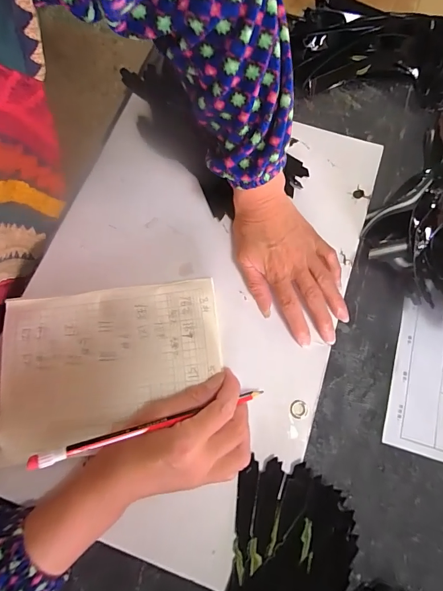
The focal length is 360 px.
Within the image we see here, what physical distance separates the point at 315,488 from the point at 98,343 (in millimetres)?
236

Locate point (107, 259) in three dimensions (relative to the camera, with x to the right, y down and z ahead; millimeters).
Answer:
(-120, -42, 390)

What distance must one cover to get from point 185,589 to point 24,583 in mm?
122

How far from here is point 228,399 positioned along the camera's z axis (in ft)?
1.003

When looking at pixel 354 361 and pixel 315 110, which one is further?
pixel 315 110

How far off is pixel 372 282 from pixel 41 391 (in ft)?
1.128

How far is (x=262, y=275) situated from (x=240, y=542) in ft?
0.752

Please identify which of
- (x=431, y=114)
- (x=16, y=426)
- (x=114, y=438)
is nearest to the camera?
(x=114, y=438)

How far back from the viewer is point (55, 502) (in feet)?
1.002

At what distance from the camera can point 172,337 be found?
0.357 metres

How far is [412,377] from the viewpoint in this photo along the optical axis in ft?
1.157

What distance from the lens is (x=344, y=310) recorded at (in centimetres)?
36.2

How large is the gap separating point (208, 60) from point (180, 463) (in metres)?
0.292

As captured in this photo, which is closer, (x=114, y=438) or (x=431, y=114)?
(x=114, y=438)

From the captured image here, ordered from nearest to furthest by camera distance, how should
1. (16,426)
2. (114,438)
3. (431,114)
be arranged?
(114,438), (16,426), (431,114)

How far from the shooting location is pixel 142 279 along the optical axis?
0.382 metres

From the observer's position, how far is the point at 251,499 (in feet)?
1.097

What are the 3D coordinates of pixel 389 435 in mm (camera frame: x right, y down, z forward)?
(160, 128, 344)

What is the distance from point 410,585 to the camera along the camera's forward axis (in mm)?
322

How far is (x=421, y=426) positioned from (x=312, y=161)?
0.299 m

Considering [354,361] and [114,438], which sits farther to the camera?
[354,361]

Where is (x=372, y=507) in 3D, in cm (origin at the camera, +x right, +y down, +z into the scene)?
(13.5, 18.3, 33.3)

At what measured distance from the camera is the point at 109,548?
33.6cm
